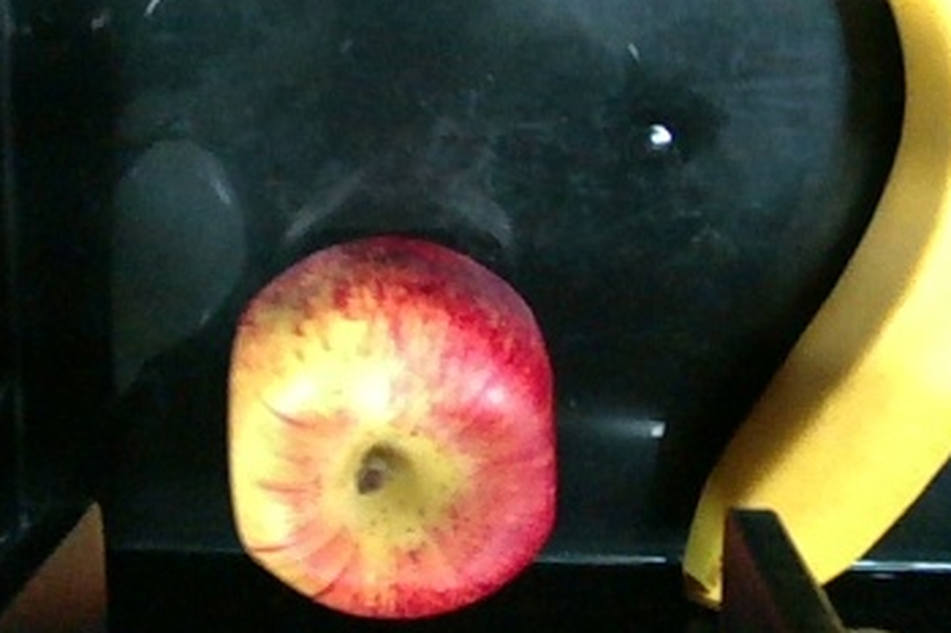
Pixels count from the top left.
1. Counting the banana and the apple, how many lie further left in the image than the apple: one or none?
none
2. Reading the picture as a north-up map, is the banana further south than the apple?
no
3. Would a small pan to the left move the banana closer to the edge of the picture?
yes
